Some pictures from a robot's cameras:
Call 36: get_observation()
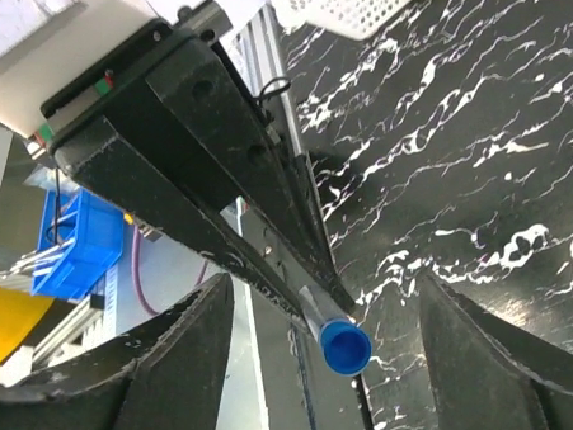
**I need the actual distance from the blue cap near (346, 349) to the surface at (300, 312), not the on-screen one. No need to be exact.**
Approximately 7 centimeters

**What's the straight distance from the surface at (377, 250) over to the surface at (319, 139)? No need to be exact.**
Approximately 19 centimeters

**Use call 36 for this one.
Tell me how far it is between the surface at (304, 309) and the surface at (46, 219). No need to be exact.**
Approximately 100 centimeters

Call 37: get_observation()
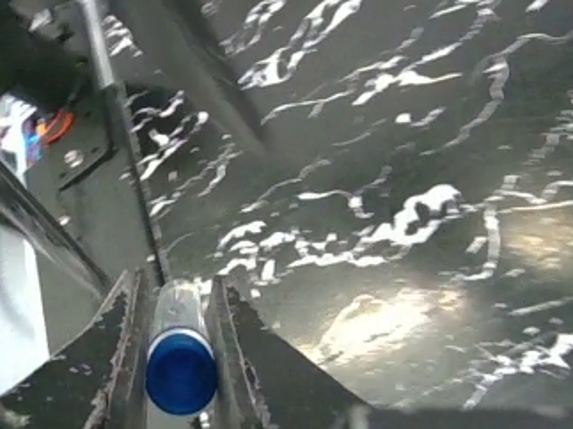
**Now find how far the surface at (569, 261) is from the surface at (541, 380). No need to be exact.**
Approximately 6 centimeters

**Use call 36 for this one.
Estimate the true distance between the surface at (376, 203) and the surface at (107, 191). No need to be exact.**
Approximately 37 centimeters

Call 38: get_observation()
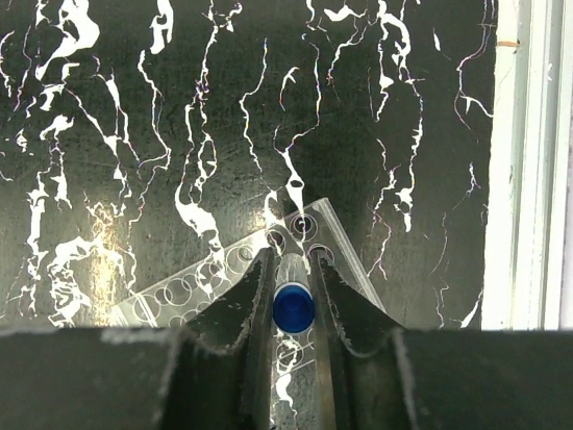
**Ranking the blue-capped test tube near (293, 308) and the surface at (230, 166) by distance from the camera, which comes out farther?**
The surface at (230, 166)

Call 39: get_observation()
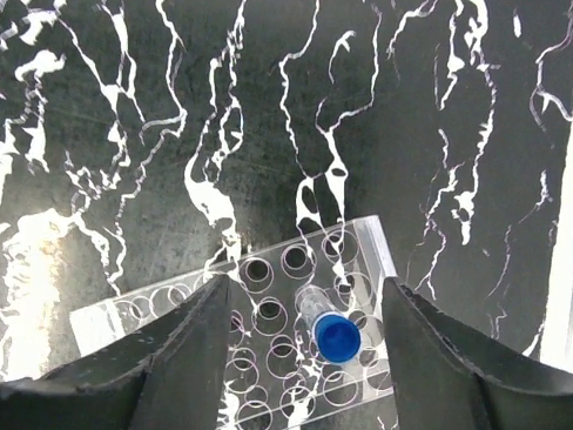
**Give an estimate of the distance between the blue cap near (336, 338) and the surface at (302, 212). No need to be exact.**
Approximately 10 centimeters

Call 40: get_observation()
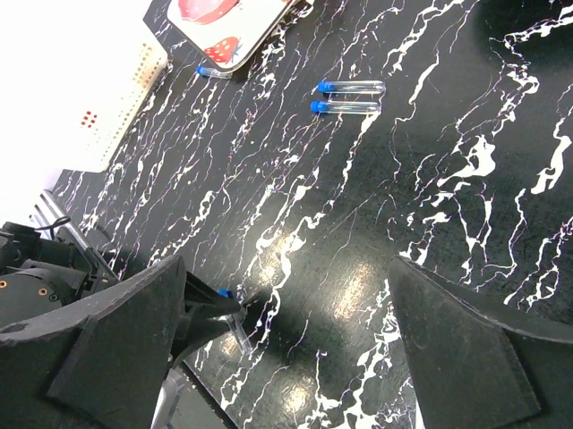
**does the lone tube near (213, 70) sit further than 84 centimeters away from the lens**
No

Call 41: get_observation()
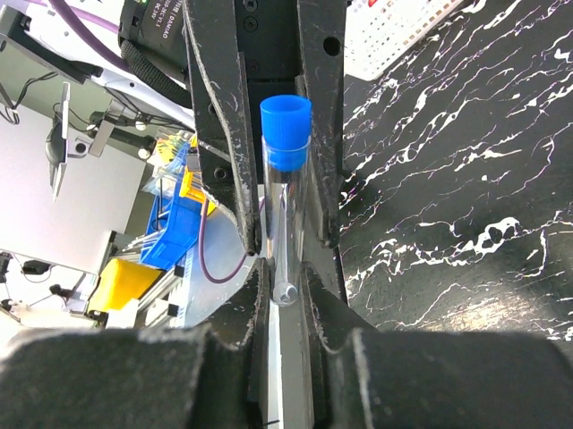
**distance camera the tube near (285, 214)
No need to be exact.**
Approximately 12 centimeters

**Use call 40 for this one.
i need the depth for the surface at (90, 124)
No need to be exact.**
Approximately 75 centimeters

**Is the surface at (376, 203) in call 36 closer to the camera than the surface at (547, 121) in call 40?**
No

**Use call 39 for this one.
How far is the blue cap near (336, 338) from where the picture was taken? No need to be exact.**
Approximately 14 centimeters

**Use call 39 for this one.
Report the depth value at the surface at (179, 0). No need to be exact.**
Approximately 23 centimeters

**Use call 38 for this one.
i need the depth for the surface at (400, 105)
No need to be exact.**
Approximately 24 centimeters

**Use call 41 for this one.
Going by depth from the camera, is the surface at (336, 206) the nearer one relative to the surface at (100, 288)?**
Yes

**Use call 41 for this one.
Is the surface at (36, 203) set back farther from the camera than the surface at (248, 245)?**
Yes

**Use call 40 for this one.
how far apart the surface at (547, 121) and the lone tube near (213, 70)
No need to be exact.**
Approximately 49 centimeters

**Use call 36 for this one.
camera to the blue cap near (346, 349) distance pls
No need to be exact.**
Approximately 14 centimeters

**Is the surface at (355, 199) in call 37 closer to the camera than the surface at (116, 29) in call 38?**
No

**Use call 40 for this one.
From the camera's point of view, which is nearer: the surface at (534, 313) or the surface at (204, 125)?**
The surface at (534, 313)

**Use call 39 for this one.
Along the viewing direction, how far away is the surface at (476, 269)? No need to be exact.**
Approximately 23 centimeters

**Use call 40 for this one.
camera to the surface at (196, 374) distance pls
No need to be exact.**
Approximately 42 centimeters

